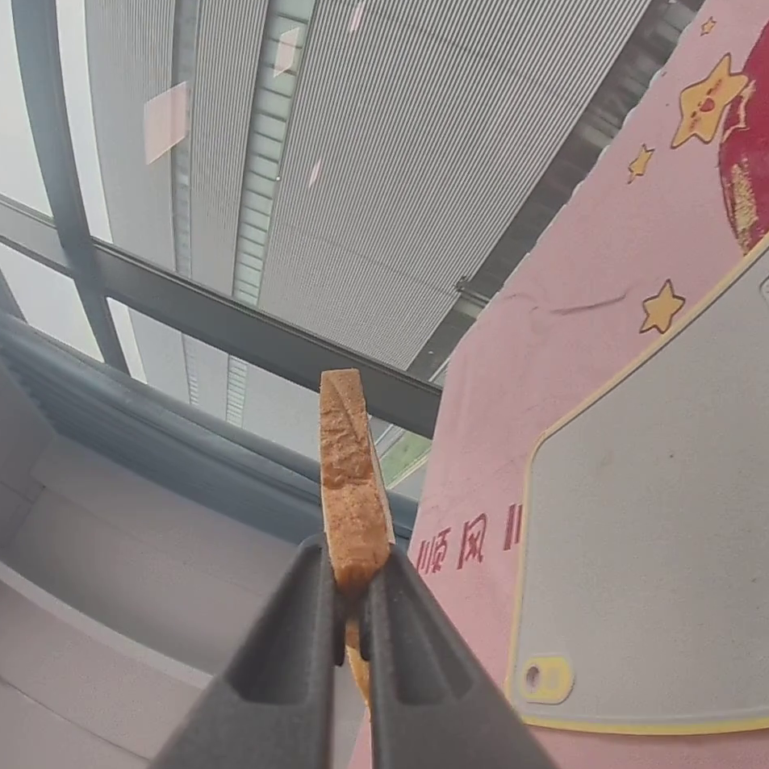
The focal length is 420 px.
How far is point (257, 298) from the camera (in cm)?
142.8
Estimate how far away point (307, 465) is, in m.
1.879
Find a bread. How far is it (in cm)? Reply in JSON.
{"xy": [356, 483], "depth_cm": 9.1}
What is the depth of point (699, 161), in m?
0.227
